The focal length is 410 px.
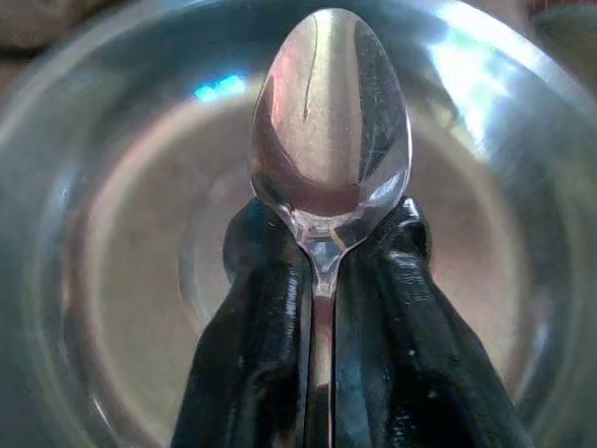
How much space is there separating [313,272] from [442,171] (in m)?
0.086

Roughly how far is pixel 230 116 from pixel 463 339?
122 mm

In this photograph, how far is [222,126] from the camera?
155 millimetres

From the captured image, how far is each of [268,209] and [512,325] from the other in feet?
0.275

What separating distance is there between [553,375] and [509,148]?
0.255 feet

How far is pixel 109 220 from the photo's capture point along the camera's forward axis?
0.451 feet

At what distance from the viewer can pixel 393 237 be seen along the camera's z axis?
0.084 meters

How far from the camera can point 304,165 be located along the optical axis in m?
0.099

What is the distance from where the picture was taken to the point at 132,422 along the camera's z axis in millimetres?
108

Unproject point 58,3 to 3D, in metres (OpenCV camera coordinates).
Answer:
(-0.097, -0.089, 0.164)

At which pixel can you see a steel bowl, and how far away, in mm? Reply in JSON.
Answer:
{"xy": [62, 282], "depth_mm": 125}

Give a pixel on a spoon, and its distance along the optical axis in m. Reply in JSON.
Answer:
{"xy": [327, 130], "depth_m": 0.100}

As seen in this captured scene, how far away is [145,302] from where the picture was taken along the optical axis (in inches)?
4.93

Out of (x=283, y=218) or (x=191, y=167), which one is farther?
(x=191, y=167)

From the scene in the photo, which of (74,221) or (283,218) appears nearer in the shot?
(283,218)

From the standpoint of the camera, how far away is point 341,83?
0.104 metres

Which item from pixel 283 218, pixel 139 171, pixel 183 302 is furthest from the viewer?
pixel 139 171

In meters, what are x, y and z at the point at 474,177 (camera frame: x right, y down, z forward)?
(0.062, -0.016, 0.145)

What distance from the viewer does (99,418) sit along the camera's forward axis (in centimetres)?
10.7
